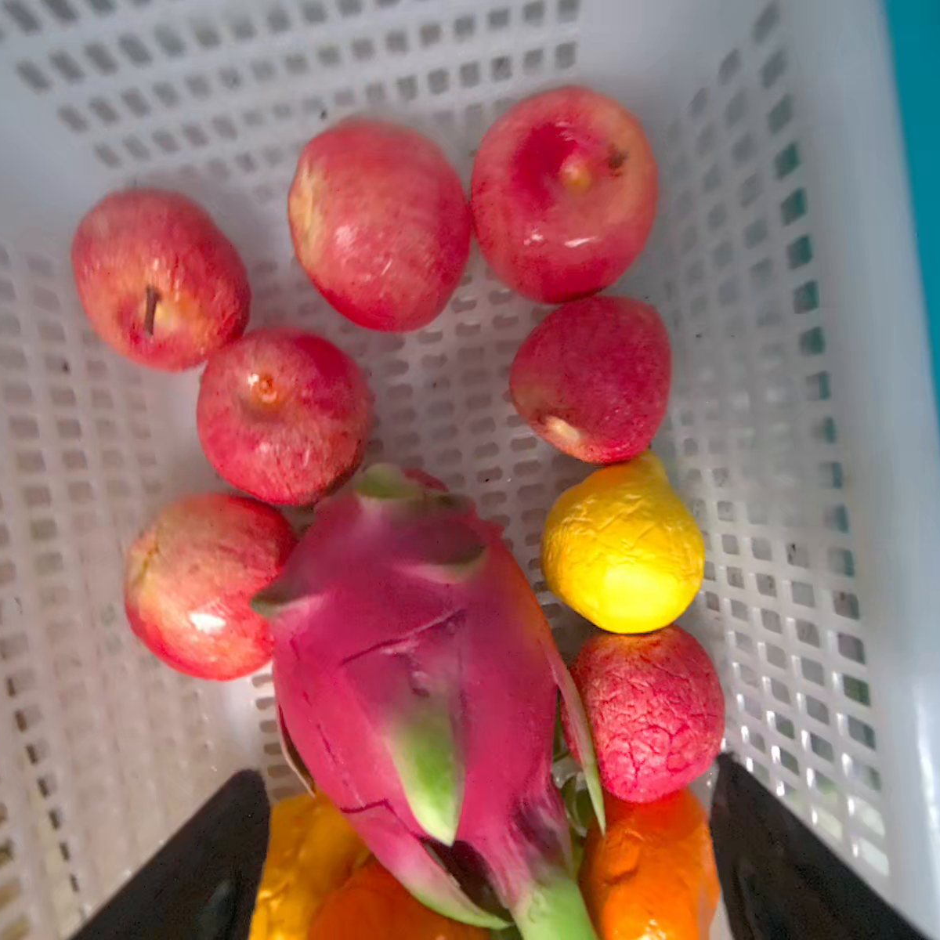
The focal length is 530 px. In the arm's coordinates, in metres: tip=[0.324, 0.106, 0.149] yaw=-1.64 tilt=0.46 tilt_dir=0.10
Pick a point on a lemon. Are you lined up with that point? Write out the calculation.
Lemon: at (621, 543)
Where the gripper would land: (487, 693)
Offset right in the image ≈ 0.040 m
Offset up in the image ≈ 0.033 m
Image right, in the arm's axes = (cos(yaw), sin(yaw)) = (cos(-1.64), sin(-1.64)) = (-0.069, -0.998)
Image up, in the arm's axes = (-sin(yaw), cos(yaw)) = (0.998, -0.069)
Move = offset right × image right + offset up × image up = 0.040 × (-0.069, -0.998) + 0.033 × (0.998, -0.069) = (0.030, -0.042) m
Target = tip + move = (0.324, 0.106) + (0.030, -0.042) = (0.354, 0.064) m
Distance to move = √(0.030² + (-0.042)²) = 0.052 m
Lined up (within 0.02 m)? 0.052 ≥ 0.02, so no
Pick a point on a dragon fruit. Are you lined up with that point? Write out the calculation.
Dragon fruit: at (423, 674)
Where the gripper would land: (487, 693)
Offset right in the image ≈ -0.015 m
Offset up in the image ≈ 0.006 m
Image right, in the arm's axes = (cos(yaw), sin(yaw)) = (cos(-1.64), sin(-1.64)) = (-0.069, -0.998)
Image up, in the arm's axes = (-sin(yaw), cos(yaw)) = (0.998, -0.069)
Move = offset right × image right + offset up × image up = -0.015 × (-0.069, -0.998) + 0.006 × (0.998, -0.069) = (0.007, 0.015) m
Target = tip + move = (0.324, 0.106) + (0.007, 0.015) = (0.331, 0.121) m
Distance to move = √(0.007² + 0.015²) = 0.017 m
Lined up (within 0.02 m)? 0.017 < 0.02, so yes
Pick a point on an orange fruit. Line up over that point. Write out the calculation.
Orange fruit: at (648, 866)
Where the gripper would land: (487, 693)
Offset right in the image ≈ 0.050 m
Offset up in the image ≈ -0.065 m
Image right, in the arm's axes = (cos(yaw), sin(yaw)) = (cos(-1.64), sin(-1.64)) = (-0.069, -0.998)
Image up, in the arm's axes = (-sin(yaw), cos(yaw)) = (0.998, -0.069)
Move = offset right × image right + offset up × image up = 0.050 × (-0.069, -0.998) + (-0.065) × (0.998, -0.069) = (-0.068, -0.045) m
Target = tip + move = (0.324, 0.106) + (-0.068, -0.045) = (0.256, 0.061) m
Distance to move = √((-0.068)² + (-0.045)²) = 0.082 m
Lined up before the move (within 0.02 m)? 0.082 ≥ 0.02, so no
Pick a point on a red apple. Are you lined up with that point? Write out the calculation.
Red apple: at (564, 168)
Where the gripper would land: (487, 693)
Offset right in the image ≈ 0.022 m
Offset up in the image ≈ 0.142 m
Image right, in the arm's axes = (cos(yaw), sin(yaw)) = (cos(-1.64), sin(-1.64)) = (-0.069, -0.998)
Image up, in the arm's axes = (-sin(yaw), cos(yaw)) = (0.998, -0.069)
Move = offset right × image right + offset up × image up = 0.022 × (-0.069, -0.998) + 0.142 × (0.998, -0.069) = (0.140, -0.032) m
Target = tip + move = (0.324, 0.106) + (0.140, -0.032) = (0.464, 0.074) m
Distance to move = √(0.140² + (-0.032)²) = 0.144 m
Lined up (within 0.02 m)? 0.144 ≥ 0.02, so no
